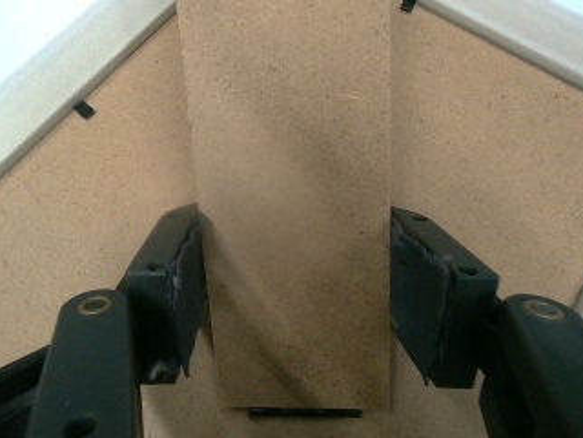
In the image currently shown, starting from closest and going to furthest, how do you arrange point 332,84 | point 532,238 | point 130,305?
point 130,305 → point 332,84 → point 532,238

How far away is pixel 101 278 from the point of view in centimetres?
10.4

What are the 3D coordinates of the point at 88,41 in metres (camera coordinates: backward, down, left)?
(-0.153, -0.072, 0.083)

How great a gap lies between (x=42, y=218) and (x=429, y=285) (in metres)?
0.12

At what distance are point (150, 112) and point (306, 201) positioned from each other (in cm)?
8.2

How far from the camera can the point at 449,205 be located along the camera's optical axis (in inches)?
5.07

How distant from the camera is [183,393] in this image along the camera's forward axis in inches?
3.75

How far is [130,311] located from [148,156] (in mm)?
81

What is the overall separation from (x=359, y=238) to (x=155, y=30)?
12.7 centimetres

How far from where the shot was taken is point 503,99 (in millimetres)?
160

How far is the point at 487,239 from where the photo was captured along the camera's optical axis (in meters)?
0.13

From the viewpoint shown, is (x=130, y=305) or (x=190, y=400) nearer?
(x=130, y=305)

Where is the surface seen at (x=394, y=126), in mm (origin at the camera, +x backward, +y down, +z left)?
(-131, -30, -33)

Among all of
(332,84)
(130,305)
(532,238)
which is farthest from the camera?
(532,238)

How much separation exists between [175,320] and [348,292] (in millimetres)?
42

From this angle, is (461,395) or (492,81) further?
(492,81)

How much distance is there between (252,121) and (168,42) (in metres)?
0.09

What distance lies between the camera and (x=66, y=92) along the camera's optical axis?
145 millimetres

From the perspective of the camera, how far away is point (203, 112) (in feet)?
0.29

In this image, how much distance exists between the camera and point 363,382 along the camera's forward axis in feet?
0.31

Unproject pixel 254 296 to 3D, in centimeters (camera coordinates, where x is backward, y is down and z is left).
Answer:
(-9.3, 1.8, 0.9)

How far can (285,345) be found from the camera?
94 mm
